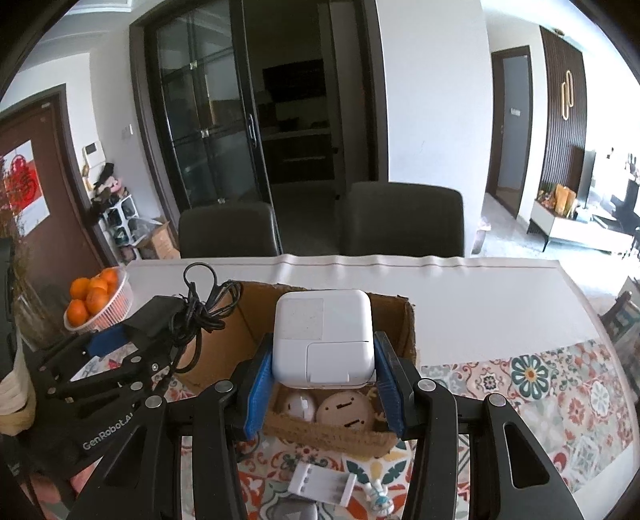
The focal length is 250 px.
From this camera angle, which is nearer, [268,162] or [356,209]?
[356,209]

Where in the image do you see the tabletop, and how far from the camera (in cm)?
[480,312], 41.3 cm

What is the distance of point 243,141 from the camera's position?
51.13 inches

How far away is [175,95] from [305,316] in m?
1.837

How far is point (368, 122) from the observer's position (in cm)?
119.7

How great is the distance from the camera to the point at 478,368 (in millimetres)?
324

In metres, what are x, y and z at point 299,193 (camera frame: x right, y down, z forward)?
(-0.315, -1.045, 3.012)

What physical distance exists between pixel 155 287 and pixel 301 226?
1802mm

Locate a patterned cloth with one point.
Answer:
(560, 384)

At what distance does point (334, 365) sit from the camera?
0.314 feet

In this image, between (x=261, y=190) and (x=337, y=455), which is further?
(x=261, y=190)

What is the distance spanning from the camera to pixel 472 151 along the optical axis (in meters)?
1.056

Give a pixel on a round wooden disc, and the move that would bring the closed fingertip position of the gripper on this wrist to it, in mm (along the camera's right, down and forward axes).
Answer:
[346,408], offset (26, 122, 135)

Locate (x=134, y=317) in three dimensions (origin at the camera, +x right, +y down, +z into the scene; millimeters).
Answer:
(-144, 32, 145)

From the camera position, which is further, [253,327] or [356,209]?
[356,209]

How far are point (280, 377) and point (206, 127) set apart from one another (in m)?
1.692

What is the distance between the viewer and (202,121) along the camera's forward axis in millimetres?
1221

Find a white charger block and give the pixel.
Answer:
(324,338)

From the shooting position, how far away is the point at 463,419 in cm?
6.1

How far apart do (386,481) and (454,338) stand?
10.37 inches

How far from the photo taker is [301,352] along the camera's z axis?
3.89 inches
